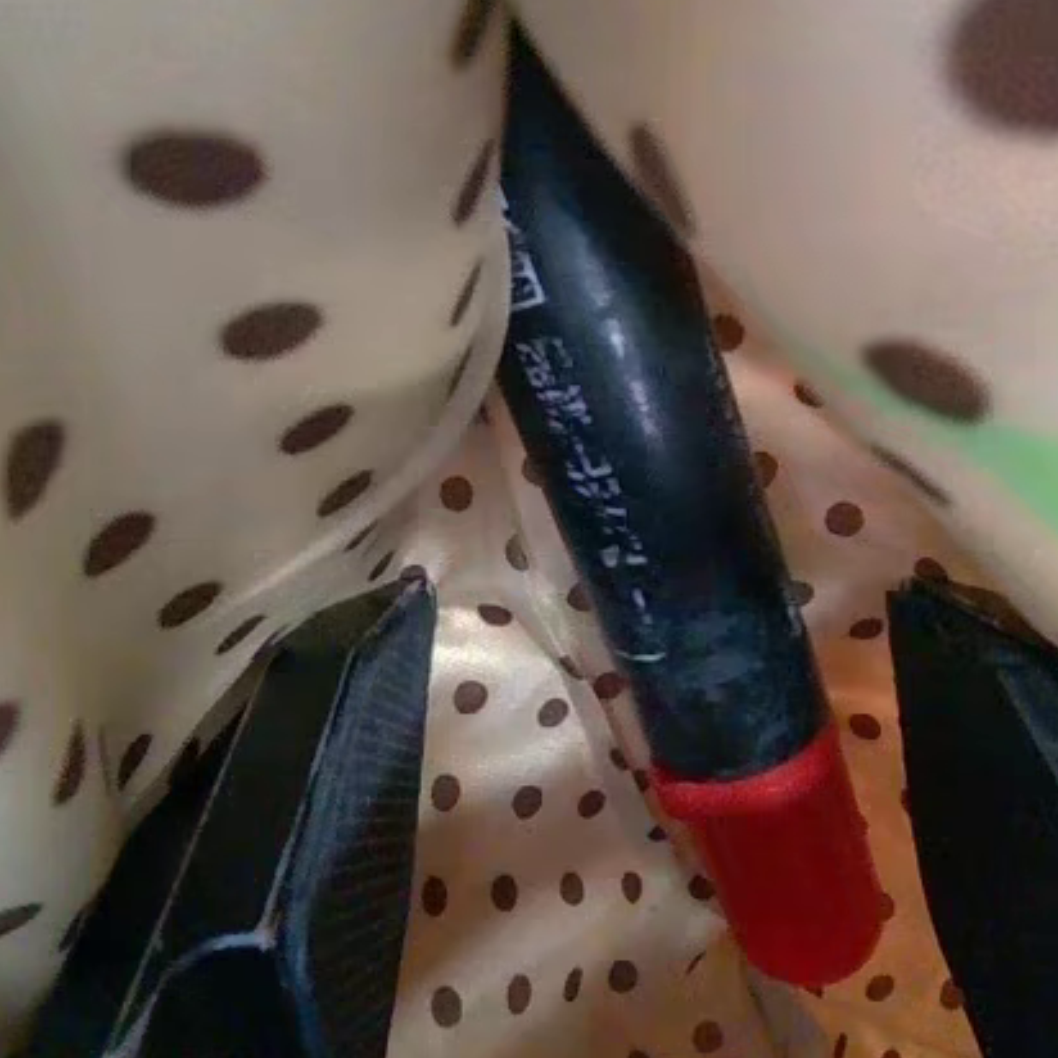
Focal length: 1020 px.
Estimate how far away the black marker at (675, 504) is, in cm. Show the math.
True size ≈ 2.0 cm
Endpoints: (566, 539), (757, 479)
Apparent size = √((757 - 566)² + (539 - 479)²) = 200 px
Depth = focal length · true size / apparent size = 1020 · 2.0 / 200 = 10.2 cm
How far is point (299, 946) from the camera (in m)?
0.061
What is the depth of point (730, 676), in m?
0.101
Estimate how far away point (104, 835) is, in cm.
6.2
